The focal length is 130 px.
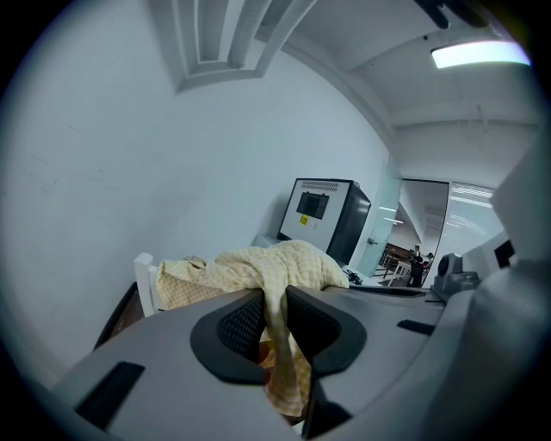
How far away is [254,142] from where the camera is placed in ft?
2.848

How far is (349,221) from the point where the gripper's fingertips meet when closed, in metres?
0.662

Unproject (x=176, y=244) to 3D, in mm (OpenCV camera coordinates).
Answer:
(-710, 166, 799)

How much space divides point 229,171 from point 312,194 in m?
0.587

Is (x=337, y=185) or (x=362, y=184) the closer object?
(x=337, y=185)

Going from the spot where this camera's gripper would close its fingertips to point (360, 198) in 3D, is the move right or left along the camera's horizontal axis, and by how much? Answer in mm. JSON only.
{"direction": "right", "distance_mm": 470}

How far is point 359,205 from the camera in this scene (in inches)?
25.83

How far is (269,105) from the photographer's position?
83.2cm

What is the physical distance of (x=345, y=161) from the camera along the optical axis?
121.8 cm

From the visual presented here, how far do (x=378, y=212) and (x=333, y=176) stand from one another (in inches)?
42.70

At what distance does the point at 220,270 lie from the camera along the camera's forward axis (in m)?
0.102

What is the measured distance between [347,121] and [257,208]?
1.415 meters

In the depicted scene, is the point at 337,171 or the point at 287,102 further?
the point at 337,171

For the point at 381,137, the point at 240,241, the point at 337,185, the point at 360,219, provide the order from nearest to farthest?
the point at 337,185 → the point at 360,219 → the point at 240,241 → the point at 381,137

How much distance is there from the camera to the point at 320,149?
1.080m

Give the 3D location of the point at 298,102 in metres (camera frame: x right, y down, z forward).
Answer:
(0.211, -1.050, 0.905)

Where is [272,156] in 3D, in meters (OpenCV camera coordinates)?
(-0.016, -0.502, 0.941)

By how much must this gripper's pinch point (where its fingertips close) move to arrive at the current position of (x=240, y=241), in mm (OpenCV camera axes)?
(-272, 106, 874)

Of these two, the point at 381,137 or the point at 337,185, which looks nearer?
the point at 337,185

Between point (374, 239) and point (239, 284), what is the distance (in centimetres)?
223.7

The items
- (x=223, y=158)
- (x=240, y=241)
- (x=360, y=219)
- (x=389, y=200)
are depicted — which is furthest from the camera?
(x=389, y=200)

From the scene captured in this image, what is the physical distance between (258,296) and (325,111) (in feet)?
5.119

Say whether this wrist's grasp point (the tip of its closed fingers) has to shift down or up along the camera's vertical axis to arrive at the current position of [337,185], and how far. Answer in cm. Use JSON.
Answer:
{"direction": "up", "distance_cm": 23.9}

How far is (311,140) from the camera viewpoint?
102.7 centimetres

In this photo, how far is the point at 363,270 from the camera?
5.624 feet

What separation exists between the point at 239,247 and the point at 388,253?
206.76 inches

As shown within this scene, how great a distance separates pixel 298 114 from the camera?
931 mm
